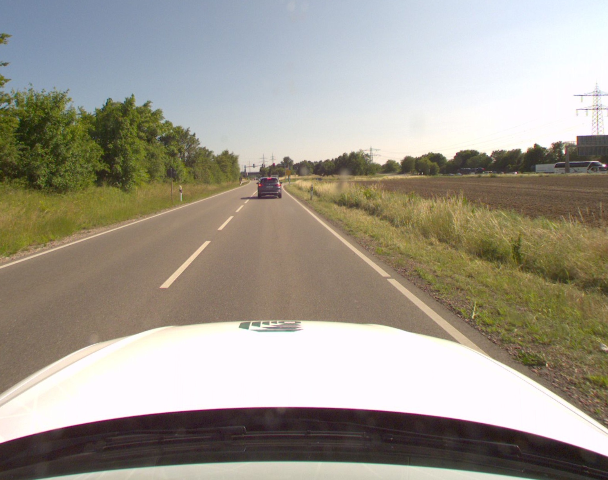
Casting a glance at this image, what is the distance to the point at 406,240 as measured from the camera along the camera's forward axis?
9.51 m

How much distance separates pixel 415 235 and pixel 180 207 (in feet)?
44.7

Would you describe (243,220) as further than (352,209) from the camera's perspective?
No

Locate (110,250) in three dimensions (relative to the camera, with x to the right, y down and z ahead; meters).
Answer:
(-4.25, 0.23, 8.06)

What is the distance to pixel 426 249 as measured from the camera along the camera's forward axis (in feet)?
28.0

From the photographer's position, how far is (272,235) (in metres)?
10.00

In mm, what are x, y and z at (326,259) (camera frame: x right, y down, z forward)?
(378, 329, 7214)

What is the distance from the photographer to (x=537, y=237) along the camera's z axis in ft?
23.8

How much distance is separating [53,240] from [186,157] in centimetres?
3953

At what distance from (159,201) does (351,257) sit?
1657 cm

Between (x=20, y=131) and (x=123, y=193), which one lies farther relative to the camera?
(x=123, y=193)

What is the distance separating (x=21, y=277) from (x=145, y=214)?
37.8 feet

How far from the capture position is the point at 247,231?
1077cm

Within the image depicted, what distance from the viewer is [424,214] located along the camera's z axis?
11658 millimetres

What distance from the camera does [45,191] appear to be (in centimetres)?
1494

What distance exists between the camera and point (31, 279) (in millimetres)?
5703

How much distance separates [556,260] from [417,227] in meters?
5.13

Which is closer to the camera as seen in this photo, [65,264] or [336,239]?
[65,264]

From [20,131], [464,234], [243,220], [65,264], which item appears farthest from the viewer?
[20,131]

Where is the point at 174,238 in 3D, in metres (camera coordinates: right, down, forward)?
(-3.33, -0.03, 9.50)

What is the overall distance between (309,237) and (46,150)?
1259cm

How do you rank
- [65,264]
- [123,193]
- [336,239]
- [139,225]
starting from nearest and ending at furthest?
1. [65,264]
2. [336,239]
3. [139,225]
4. [123,193]

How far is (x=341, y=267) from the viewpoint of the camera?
6.55 meters
